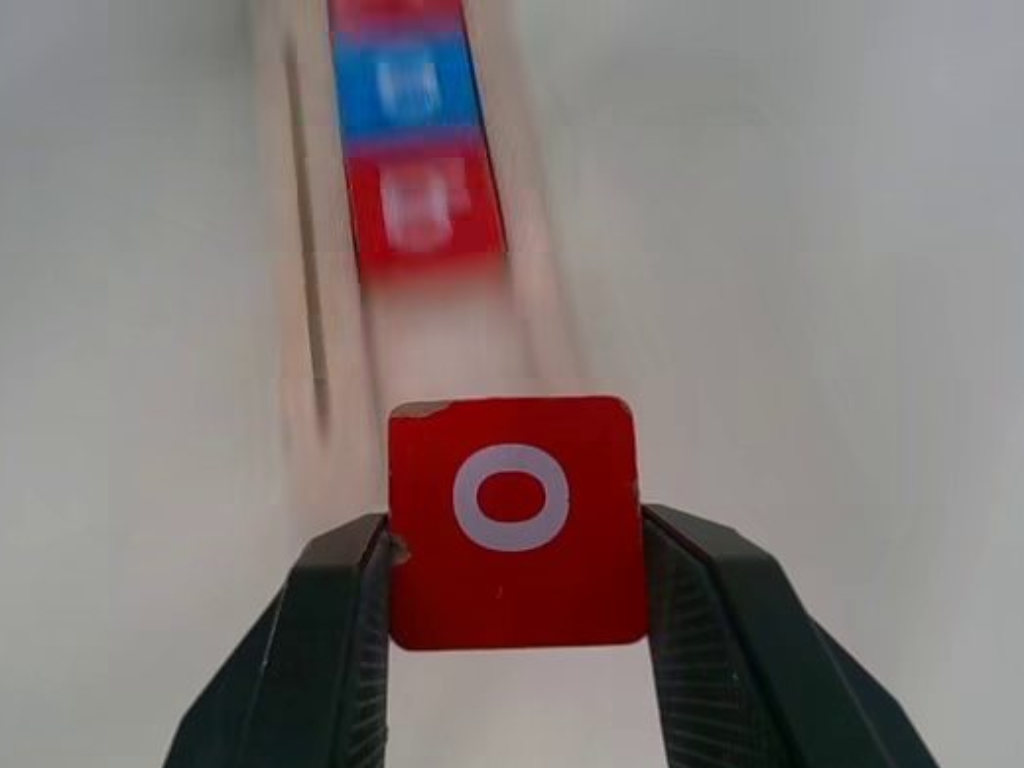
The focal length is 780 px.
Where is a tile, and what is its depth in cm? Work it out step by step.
Location: (511, 516)
Edge pixels: (391, 526), (641, 519)
Apparent size = sqrt((641 - 391)^2 + (526 - 519)^2) = 250 px
True size: about 3.1 cm
Depth = focal length * true size / apparent size = 780 * 3.1 / 250 = 9.7 cm
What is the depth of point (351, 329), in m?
0.186
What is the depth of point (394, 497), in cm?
10.1
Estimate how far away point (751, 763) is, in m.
0.064
